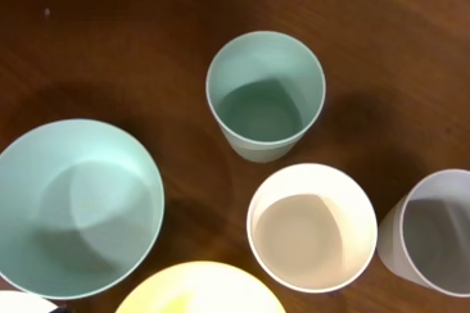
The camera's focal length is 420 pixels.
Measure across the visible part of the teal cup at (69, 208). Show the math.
True span: about 12.1 cm
Endpoints: (69, 119), (69, 298)
Span in pixels = 298 - 119 = 179 px
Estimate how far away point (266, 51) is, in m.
0.289
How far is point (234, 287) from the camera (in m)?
0.296
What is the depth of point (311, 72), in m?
0.283
